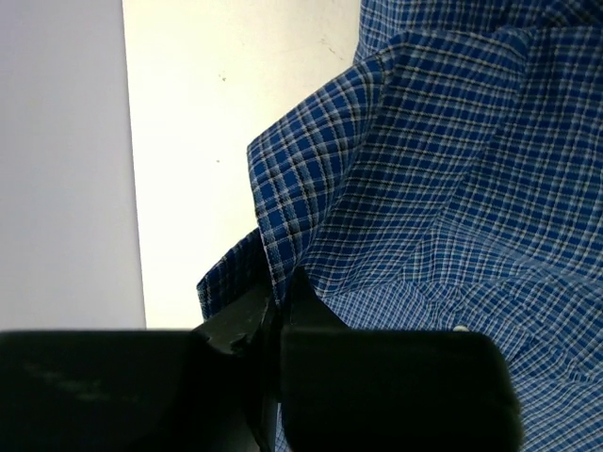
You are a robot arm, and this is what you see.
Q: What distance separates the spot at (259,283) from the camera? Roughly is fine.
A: 0.12 m
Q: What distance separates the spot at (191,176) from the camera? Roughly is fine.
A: 0.41 m
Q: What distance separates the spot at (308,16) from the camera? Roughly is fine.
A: 0.27 m
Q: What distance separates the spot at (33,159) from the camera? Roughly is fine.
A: 0.38 m
